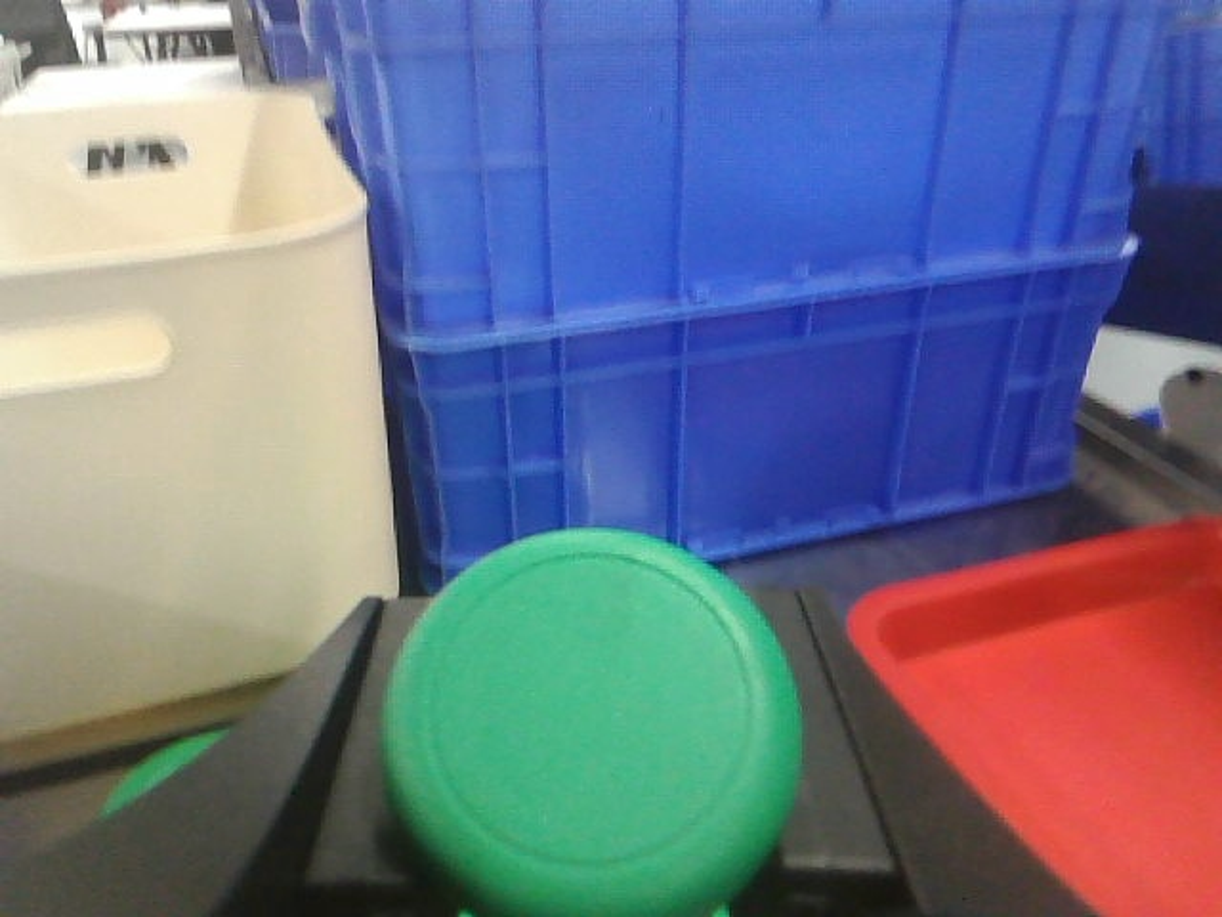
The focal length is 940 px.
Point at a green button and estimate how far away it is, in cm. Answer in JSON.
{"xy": [592, 726], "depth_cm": 7.7}
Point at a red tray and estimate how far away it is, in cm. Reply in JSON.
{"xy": [1058, 669], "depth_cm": 46.1}
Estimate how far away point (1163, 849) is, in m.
0.37
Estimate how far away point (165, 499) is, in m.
0.39
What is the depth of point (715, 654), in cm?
8.3
